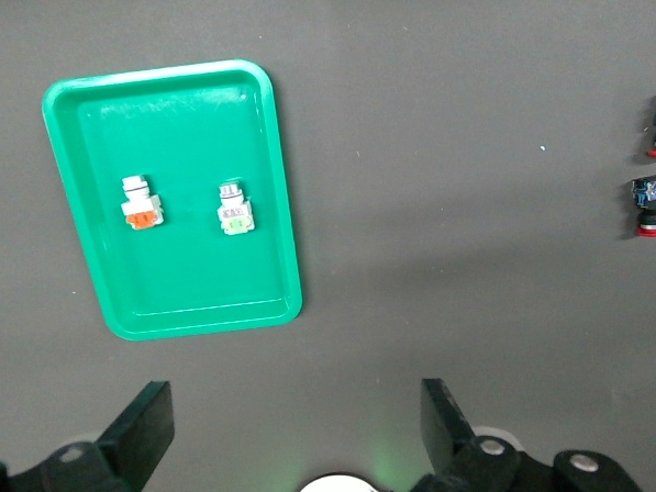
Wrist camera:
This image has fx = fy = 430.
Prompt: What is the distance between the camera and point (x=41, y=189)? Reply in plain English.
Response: The distance from the camera to point (x=41, y=189) is 53.4 cm.

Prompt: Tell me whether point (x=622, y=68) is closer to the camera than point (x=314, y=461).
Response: Yep.

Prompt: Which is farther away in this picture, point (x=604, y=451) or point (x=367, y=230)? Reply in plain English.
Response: Between point (x=604, y=451) and point (x=367, y=230), the greater distance from the camera belongs to point (x=604, y=451).

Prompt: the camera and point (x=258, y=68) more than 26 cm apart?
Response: Yep.

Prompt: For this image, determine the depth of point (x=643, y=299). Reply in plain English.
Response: Seen from the camera, point (x=643, y=299) lies at a depth of 60.8 cm.

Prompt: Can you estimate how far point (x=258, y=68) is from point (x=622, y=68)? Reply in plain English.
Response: A straight line from point (x=622, y=68) to point (x=258, y=68) would be 43.4 cm long.

